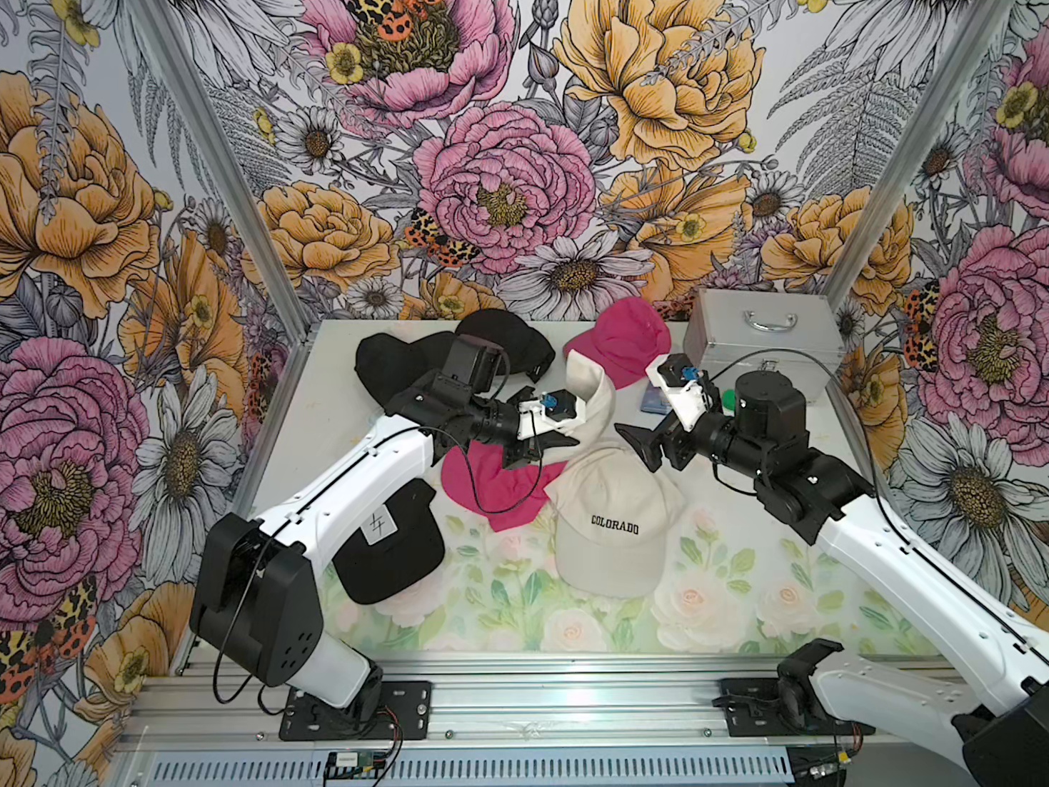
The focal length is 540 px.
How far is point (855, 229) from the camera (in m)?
1.085
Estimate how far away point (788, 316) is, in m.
1.021
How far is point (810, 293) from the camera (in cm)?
122.3
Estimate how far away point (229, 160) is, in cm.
95.4
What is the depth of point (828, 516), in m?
0.518
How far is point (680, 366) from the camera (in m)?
0.620
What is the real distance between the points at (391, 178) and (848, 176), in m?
0.846
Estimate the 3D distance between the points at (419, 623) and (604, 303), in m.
0.758
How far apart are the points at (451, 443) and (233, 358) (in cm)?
63.6
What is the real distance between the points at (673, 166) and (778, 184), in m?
0.211
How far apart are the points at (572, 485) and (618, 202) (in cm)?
54.0
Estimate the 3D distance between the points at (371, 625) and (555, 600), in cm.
28.5
